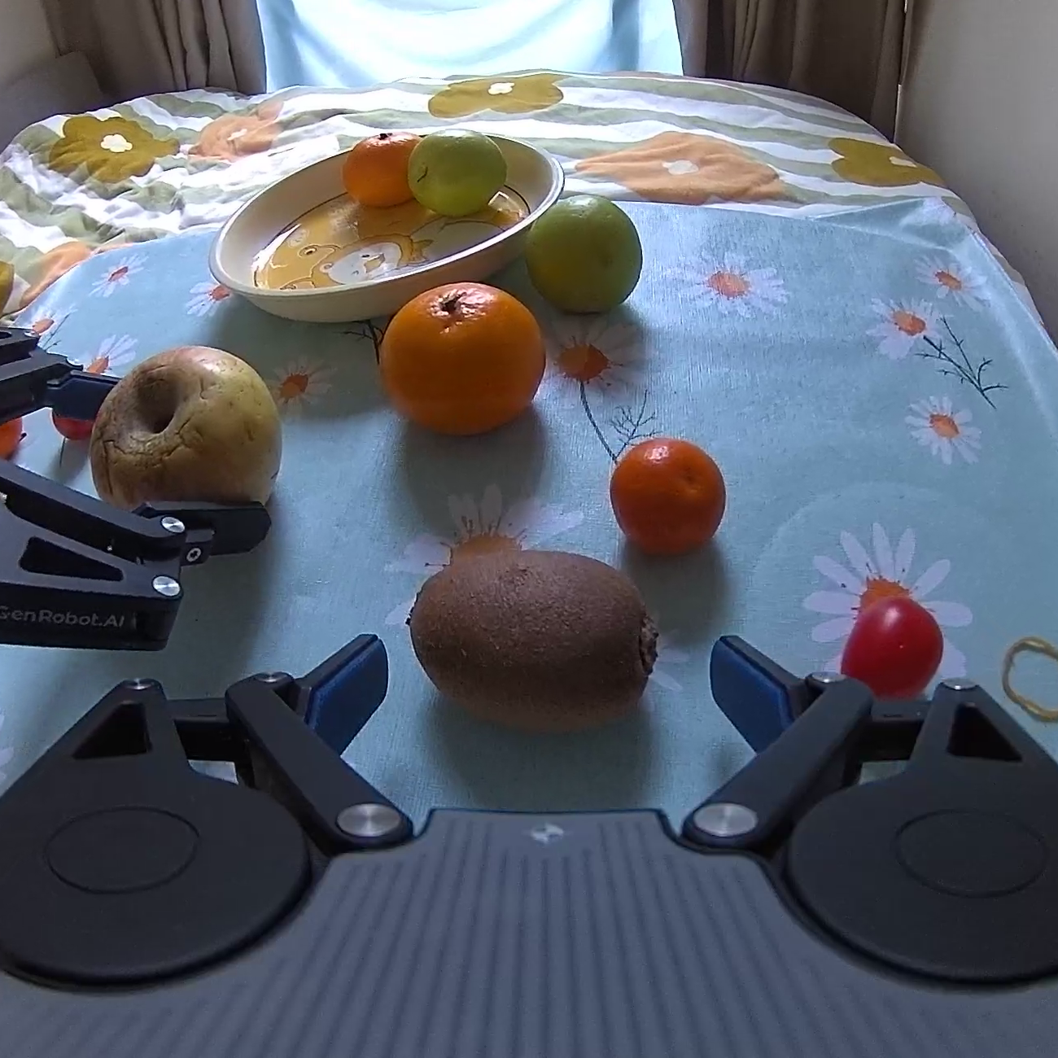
To fit around the mandarin at (667, 494), the fingers should spread 3.6 cm.
The distance between the lens and the kiwi at (531, 637) is 12.9 cm.
From the viewpoint of this photo, the tabletop at (822, 391) is 23.6 cm away.
The camera is separated from the mandarin at (667, 494) by 17.9 cm.
From the lens, the cherry tomato at (892, 646) is about 14.8 cm away.
